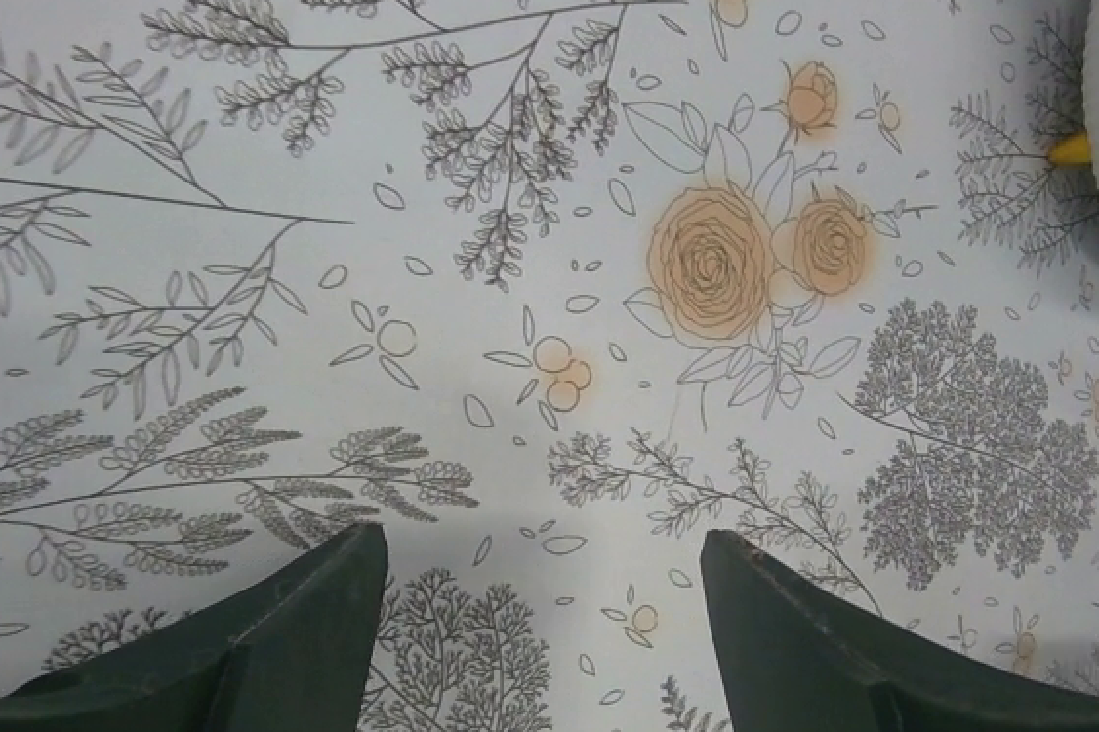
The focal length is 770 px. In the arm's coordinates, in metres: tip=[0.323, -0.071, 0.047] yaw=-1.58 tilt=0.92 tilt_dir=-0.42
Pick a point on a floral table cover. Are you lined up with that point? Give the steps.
Floral table cover: pixel (557, 280)
Where the gripper would land, going straight down: (483, 526)
Gap right in the image ≈ 0.016 m
Gap up in the image ≈ 0.057 m
Image right, in the arm's axes = (cos(yaw), sin(yaw)) = (cos(-1.58), sin(-1.58)) = (-0.009, -1.000)
Image up, in the arm's axes = (-sin(yaw), cos(yaw)) = (1.000, -0.009)
Move = gap right · image right + gap up · image up = 0.016 · (-0.009, -1.000) + 0.057 · (1.000, -0.009) = (0.057, -0.017) m
New position = tip + move = (0.323, -0.071) + (0.057, -0.017) = (0.380, -0.088) m
Distance to move = √(0.057² + (-0.017)²) = 0.059 m
Lined up (within 0.02 m)? 0.059 ≥ 0.02, so no
